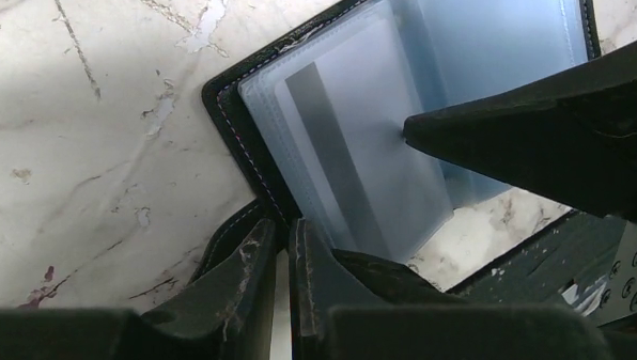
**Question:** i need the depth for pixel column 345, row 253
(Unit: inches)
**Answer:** Approx. 5.8in

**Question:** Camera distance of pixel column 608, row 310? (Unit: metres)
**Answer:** Approx. 0.136m

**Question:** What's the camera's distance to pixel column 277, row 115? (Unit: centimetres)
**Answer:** Approx. 14.5cm

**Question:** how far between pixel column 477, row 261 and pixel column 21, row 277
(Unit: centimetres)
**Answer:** Approx. 19.4cm

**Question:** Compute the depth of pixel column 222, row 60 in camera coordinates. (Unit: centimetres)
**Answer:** Approx. 13.8cm

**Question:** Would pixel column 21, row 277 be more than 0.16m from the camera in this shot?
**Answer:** No

